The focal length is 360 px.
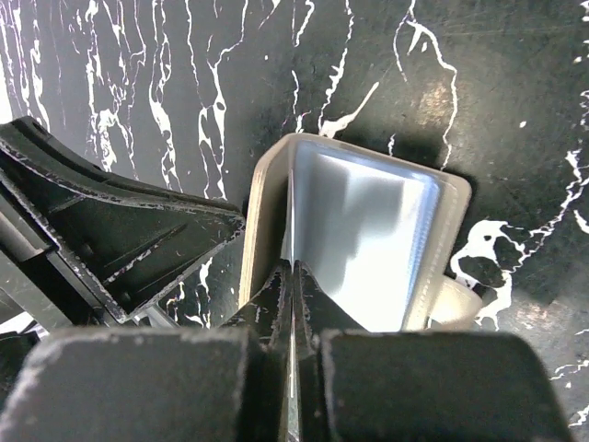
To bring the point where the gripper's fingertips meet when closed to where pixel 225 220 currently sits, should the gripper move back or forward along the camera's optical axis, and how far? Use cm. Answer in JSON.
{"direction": "forward", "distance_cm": 5.1}

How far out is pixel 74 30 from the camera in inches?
11.32

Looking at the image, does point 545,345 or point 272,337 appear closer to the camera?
point 272,337

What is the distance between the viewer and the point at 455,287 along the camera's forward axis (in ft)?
0.484

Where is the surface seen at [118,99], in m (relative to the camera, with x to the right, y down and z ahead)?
(-0.138, -0.096, 0.274)

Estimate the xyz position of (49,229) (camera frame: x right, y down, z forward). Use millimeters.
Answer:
(-105, 2, 151)

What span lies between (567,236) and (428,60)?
0.078 meters

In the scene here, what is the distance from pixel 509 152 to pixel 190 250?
156mm

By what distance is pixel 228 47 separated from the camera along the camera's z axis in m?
0.190

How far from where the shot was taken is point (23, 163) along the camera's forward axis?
0.463ft

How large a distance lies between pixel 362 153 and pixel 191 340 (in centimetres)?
13.3

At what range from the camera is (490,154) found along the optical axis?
0.127 m

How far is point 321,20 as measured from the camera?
6.02 inches

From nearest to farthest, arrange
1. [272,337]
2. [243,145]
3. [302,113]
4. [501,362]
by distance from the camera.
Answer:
[501,362] → [272,337] → [302,113] → [243,145]

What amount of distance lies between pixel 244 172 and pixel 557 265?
154 mm

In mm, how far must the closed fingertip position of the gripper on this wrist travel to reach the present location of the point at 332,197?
40

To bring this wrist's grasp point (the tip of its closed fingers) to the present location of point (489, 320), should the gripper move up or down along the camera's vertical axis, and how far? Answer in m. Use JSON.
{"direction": "down", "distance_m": 0.019}

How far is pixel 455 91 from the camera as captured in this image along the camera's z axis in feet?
0.421

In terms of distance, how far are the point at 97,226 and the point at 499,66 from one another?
0.178m

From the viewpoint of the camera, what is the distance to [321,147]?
163 millimetres

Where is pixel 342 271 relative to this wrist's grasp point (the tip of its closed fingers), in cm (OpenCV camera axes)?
(2.4, 0.3, 2.8)

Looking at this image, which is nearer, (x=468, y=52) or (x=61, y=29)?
(x=468, y=52)

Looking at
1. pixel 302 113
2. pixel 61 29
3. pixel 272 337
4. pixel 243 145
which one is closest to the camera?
pixel 272 337

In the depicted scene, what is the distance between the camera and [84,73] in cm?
29.7

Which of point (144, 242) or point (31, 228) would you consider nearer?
point (31, 228)

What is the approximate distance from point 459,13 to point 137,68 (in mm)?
211

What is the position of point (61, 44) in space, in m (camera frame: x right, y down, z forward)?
(-0.205, -0.156, 0.308)
